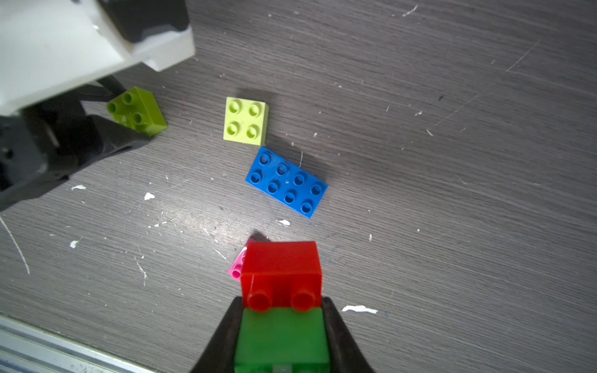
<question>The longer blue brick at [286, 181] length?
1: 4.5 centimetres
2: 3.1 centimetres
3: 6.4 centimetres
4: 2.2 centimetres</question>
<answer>3</answer>
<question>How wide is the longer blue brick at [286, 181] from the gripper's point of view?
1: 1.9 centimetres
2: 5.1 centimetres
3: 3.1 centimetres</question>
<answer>3</answer>
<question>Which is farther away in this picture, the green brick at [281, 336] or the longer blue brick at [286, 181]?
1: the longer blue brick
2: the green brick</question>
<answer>1</answer>
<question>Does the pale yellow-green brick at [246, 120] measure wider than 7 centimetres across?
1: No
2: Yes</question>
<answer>1</answer>
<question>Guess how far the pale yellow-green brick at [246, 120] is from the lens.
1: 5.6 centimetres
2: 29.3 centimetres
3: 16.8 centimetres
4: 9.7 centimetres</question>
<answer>3</answer>
